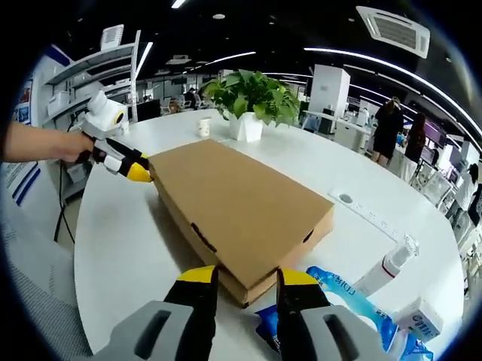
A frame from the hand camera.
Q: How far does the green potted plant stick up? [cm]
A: 26.5
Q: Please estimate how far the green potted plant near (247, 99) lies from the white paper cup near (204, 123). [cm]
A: 23.2
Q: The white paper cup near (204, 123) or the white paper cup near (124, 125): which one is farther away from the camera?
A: white paper cup near (124, 125)
